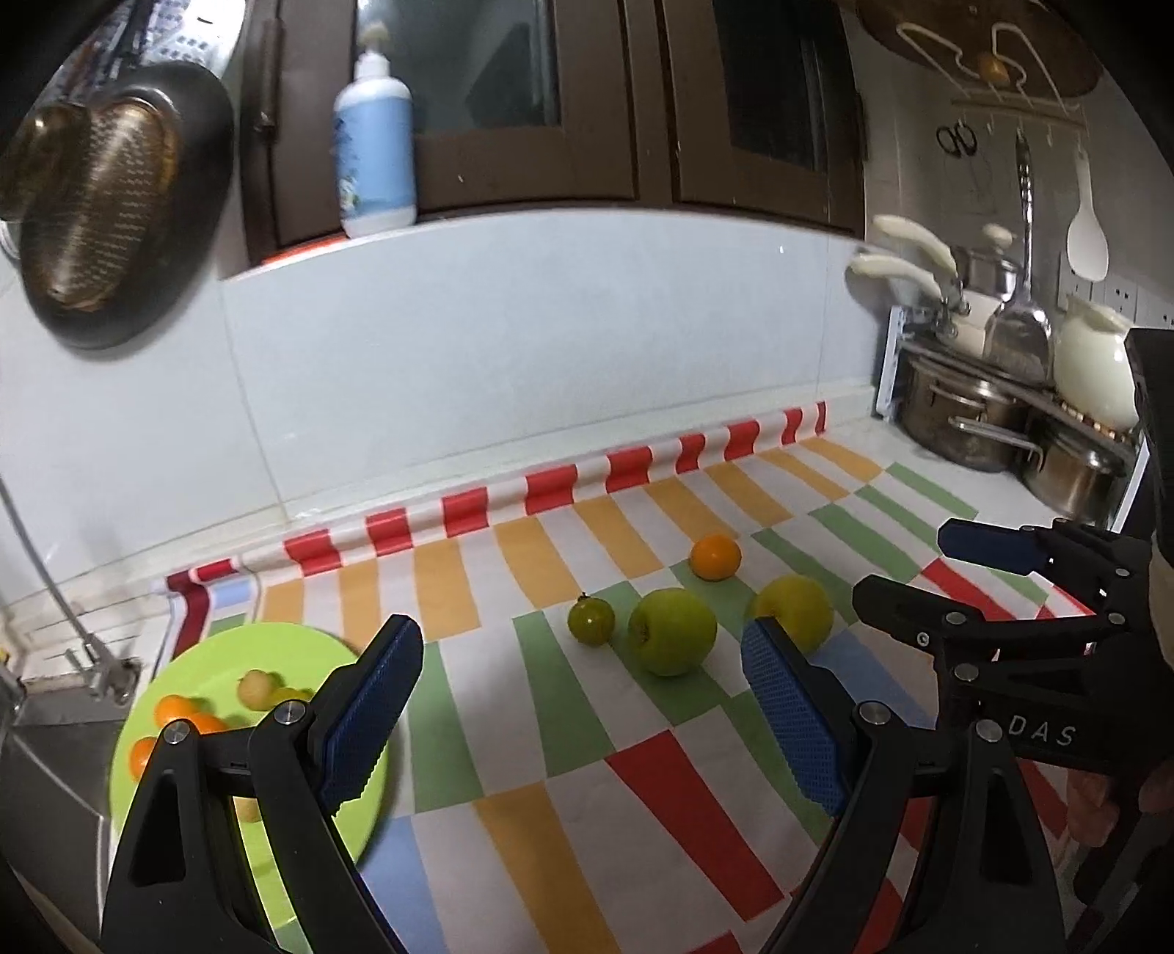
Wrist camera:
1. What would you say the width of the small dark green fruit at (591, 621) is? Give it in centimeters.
2.9
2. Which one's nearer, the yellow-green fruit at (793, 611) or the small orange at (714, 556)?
yellow-green fruit
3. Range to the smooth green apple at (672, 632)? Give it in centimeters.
22.2
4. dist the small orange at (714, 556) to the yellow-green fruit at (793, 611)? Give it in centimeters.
8.0
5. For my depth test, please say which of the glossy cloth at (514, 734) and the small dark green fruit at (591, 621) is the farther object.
small dark green fruit
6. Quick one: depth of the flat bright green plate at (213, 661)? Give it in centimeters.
22.4
